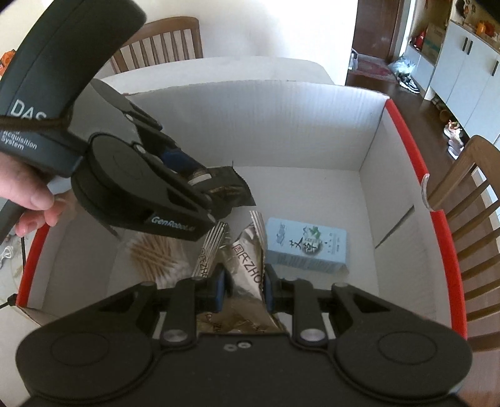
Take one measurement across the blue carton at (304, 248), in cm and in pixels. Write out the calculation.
Physical span ~ 3.8 cm
Endpoints: (301, 268), (309, 223)
Span in the image = sqrt((309 - 301)**2 + (268 - 223)**2) = 46 px
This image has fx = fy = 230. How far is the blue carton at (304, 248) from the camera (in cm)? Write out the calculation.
Depth = focal length * physical span / span in the image = 230 * 3.8 / 46 = 19.0 cm
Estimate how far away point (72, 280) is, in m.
0.147
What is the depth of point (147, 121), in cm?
15.5
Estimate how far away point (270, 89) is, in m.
0.174
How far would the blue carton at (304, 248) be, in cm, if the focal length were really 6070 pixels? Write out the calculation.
Depth = focal length * physical span / span in the image = 6070 * 3.8 / 46 = 501.4 cm
